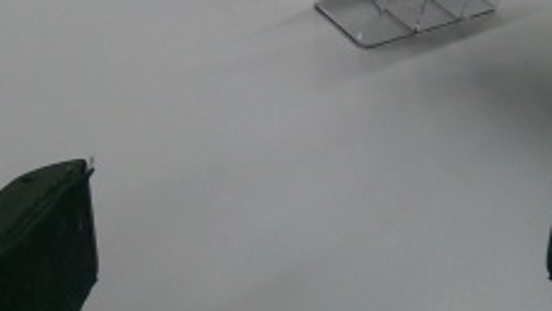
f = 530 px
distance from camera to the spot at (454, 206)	0.24m
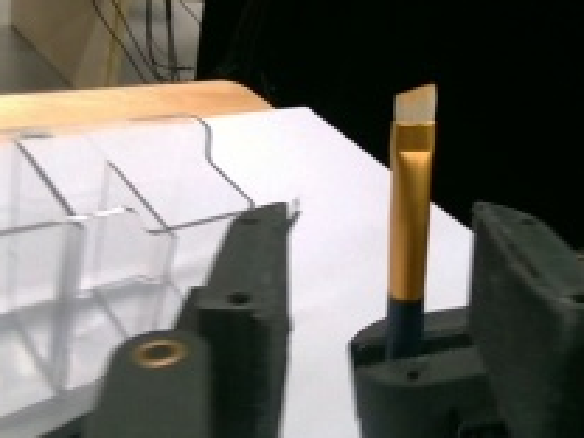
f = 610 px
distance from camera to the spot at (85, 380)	0.28m
